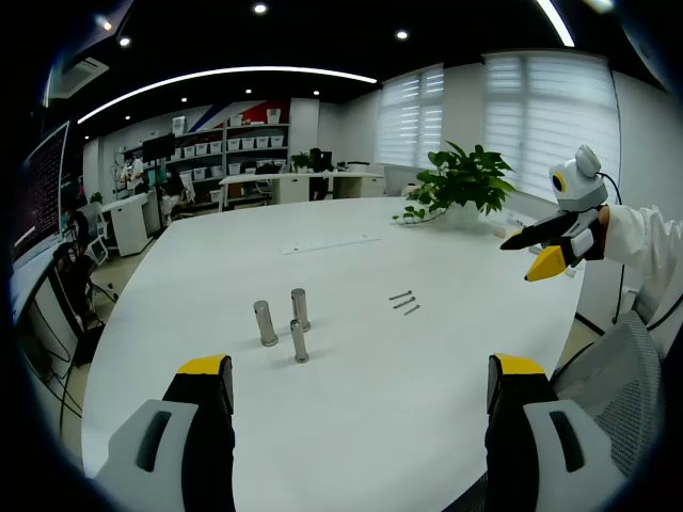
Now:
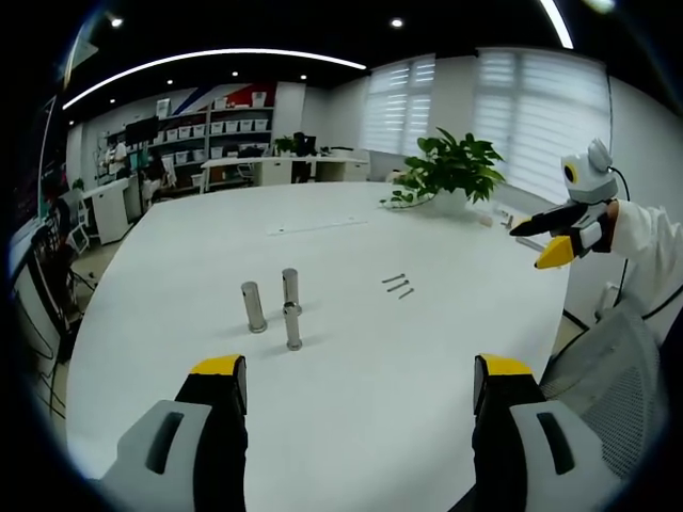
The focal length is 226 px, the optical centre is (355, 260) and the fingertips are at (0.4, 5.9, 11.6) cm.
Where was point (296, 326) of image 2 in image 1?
[302, 341]
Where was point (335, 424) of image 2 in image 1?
[338, 433]
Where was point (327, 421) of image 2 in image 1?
[330, 430]
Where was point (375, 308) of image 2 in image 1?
[381, 325]
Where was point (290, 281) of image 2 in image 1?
[299, 300]
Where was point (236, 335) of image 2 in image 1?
[249, 347]
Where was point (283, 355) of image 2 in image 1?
[291, 367]
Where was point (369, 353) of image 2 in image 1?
[374, 368]
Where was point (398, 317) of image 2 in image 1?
[403, 333]
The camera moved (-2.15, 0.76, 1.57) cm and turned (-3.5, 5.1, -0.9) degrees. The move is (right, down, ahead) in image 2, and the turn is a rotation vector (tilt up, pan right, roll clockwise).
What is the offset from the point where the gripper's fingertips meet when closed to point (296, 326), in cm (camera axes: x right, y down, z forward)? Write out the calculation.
Same point in image 1: (302, 341)
Lens distortion: small
With the camera's turn undone = (302, 341) rotated by (3.5, -5.1, 0.9) degrees = (280, 327)
Disparity in x = 280 - 296 = -16 px
Pixels from centre = 280 - 355 = -75 px
Depth = (focal length * move right - pixels from centre * move ahead) / disparity = (226 * (-2.15) - (-75) * 1.57) / (-16) = (-485.9 - (-117.75)) / (-16) = -368.15 / (-16) = 23.0 cm
Right of the camera ≈ -6.4 cm
Down from the camera ≈ 7.1 cm
From the fingertips = (right, down, depth) - fingertips = (-6.4, 7.1, 23.0) - (0.4, 5.9, 11.6) = (-6.8, 1.2, 11.4) cm
If I closed now, would that point be between the fingertips? no
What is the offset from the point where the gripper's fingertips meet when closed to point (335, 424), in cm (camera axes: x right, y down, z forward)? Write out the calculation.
Same point in image 1: (338, 433)
Lens distortion: too large to triangulate
Estimated depth ≈ 16.7 cm
Right of the camera ≈ -1.9 cm
Down from the camera ≈ 15.0 cm
From the fingertips = (right, down, depth) - fingertips = (-1.9, 15.0, 16.7) - (0.4, 5.9, 11.6) = (-2.3, 9.1, 5.1) cm
If I closed now, would that point be between the fingertips? no
